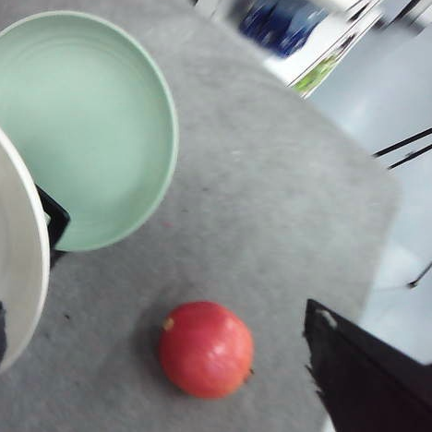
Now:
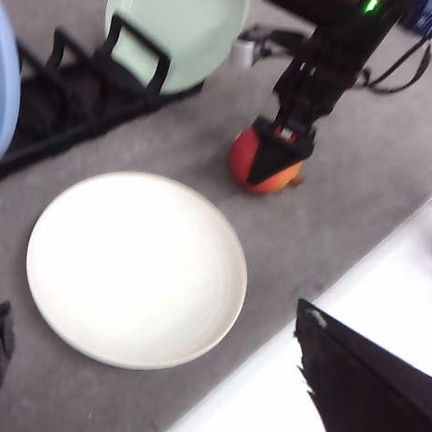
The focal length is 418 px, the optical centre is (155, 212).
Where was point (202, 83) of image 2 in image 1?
hidden
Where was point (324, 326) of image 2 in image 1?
on the gripper
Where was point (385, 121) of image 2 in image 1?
[294, 228]
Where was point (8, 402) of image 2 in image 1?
out of view
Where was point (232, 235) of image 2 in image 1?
out of view
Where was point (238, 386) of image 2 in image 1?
out of view
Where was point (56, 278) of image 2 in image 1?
out of view
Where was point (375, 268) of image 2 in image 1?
out of view
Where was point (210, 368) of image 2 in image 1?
out of view
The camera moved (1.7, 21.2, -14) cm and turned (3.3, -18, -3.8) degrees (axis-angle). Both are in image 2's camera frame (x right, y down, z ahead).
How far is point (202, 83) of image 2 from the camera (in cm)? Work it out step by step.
Match in image 1: hidden, so can't triangulate
Depth by eye ≈ 59.5 cm
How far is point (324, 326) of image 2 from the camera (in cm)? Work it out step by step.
Match in image 1: it moves with the camera, so can't triangulate
Depth by eye ≈ 10.8 cm
